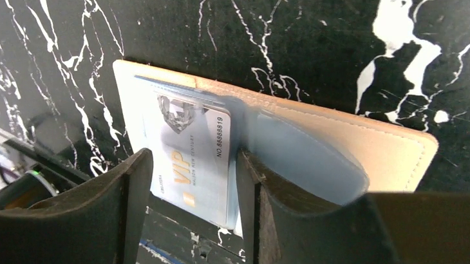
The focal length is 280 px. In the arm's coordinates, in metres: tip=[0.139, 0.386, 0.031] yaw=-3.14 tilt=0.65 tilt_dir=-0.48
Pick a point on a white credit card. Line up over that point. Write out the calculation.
White credit card: at (187, 125)
Going straight down, the gripper lands at: (197, 149)
Gap right in the image ≈ -0.006 m
Gap up in the image ≈ 0.014 m
Image right, in the arm's axes = (cos(yaw), sin(yaw)) = (cos(-3.14), sin(-3.14)) = (-1.000, -0.002)
Image up, in the arm's axes = (-sin(yaw), cos(yaw)) = (0.002, -1.000)
Move = gap right × image right + gap up × image up = -0.006 × (-1.000, -0.002) + 0.014 × (0.002, -1.000) = (0.006, -0.014) m
Goal = tip + move = (0.139, 0.386) + (0.006, -0.014) = (0.145, 0.372) m
Length of the move = √(0.006² + (-0.014)²) = 0.015 m
Already lined up (within 0.02 m)? 0.015 < 0.02, so yes
